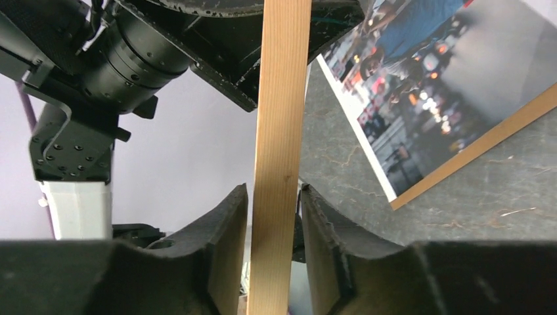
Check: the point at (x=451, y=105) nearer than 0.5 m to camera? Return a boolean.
True

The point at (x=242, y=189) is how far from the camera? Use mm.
Roughly 137 mm from the viewpoint.

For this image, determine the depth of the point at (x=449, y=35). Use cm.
The camera is 37.0 cm from the point at (x=449, y=35).

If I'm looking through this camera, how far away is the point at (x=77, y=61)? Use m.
0.203 m from the camera.

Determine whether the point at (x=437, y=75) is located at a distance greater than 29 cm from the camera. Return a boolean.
True

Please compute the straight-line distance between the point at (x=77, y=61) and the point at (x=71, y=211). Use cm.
Close to 16.0 cm.

